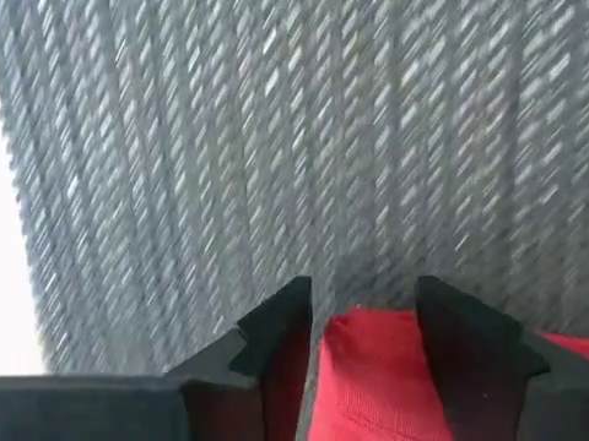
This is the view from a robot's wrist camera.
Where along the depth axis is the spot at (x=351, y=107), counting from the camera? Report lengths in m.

0.106m.

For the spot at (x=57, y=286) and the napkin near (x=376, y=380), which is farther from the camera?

The spot at (x=57, y=286).

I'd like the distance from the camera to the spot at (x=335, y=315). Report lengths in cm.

11.9cm.

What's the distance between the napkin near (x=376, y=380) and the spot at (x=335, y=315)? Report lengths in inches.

0.9in.

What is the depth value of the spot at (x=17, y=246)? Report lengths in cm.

14.0cm.

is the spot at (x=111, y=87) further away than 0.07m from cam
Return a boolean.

True

